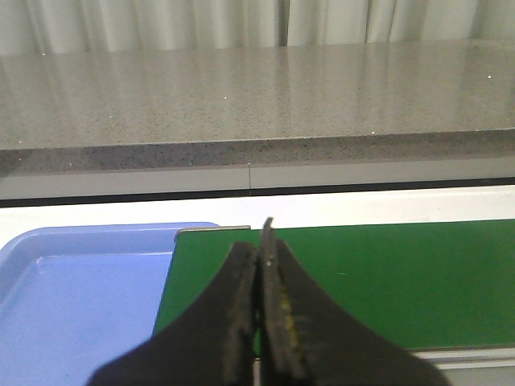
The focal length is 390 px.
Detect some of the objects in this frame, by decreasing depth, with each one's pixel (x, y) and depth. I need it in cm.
1. blue plastic tray: [73, 300]; 42.9 cm
2. green board: [427, 285]; 34.0 cm

